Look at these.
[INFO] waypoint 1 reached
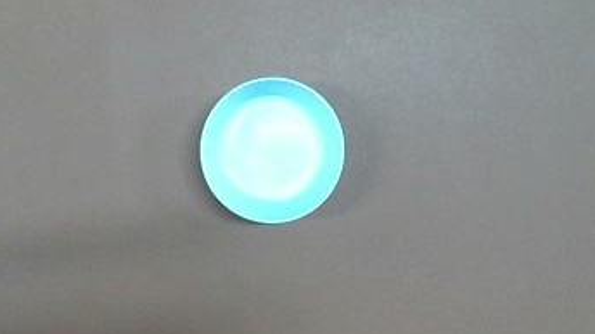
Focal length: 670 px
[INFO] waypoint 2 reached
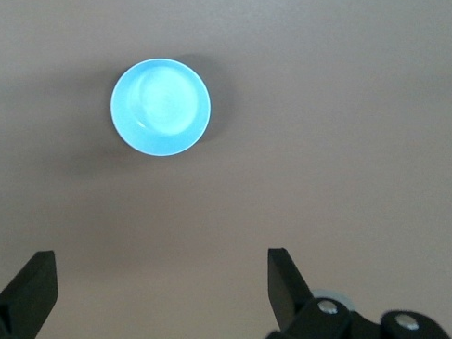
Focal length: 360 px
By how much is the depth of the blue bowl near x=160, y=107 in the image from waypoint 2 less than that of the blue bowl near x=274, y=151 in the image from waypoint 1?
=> 11.3 cm.
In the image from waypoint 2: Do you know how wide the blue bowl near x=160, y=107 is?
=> 12.4 cm.
